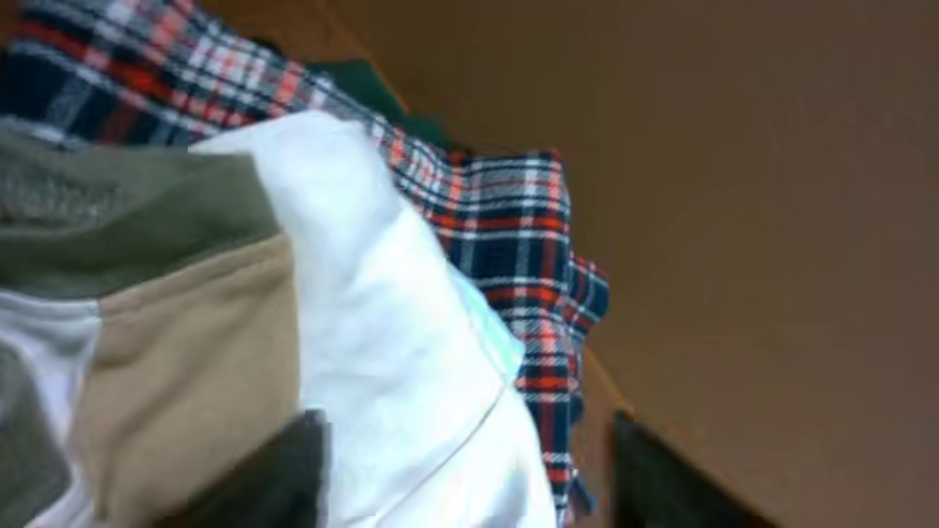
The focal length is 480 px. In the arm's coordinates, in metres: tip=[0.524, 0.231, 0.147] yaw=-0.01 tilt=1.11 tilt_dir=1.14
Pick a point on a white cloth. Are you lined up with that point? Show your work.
White cloth: at (432, 427)
Going straight down, the gripper lands at: (410, 446)
Offset right in the picture: about 0.004 m
Offset up in the picture: about 0.004 m
Picture right, in the arm's axes = (cos(yaw), sin(yaw)) = (cos(-0.01), sin(-0.01)) = (1.000, -0.010)
Picture up, in the arm's axes = (-sin(yaw), cos(yaw)) = (0.010, 1.000)
Move = offset right * picture right + offset up * picture up = 0.004 * (1.000, -0.010) + 0.004 * (0.010, 1.000) = (0.004, 0.004) m
Goal = tip + move = (0.524, 0.231) + (0.004, 0.004) = (0.528, 0.235) m
Distance to move = sqrt(0.004^2 + 0.004^2) = 0.006 m
Lined up (within 0.02 m)? 0.006 < 0.02, so yes
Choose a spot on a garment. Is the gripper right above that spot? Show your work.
Garment: at (148, 78)
Going straight down, the gripper lands at: (410, 446)
Offset right in the picture: about -0.077 m
Offset up in the picture: about 0.106 m
Picture right, in the arm's axes = (cos(yaw), sin(yaw)) = (cos(-0.01), sin(-0.01)) = (1.000, -0.010)
Picture up, in the arm's axes = (-sin(yaw), cos(yaw)) = (0.010, 1.000)
Move = offset right * picture right + offset up * picture up = -0.077 * (1.000, -0.010) + 0.106 * (0.010, 1.000) = (-0.076, 0.107) m
Goal = tip + move = (0.524, 0.231) + (-0.076, 0.107) = (0.448, 0.338) m
Distance to move = sqrt((-0.076)^2 + 0.107^2) = 0.131 m
Lined up (within 0.02 m)? 0.131 >= 0.02, so no
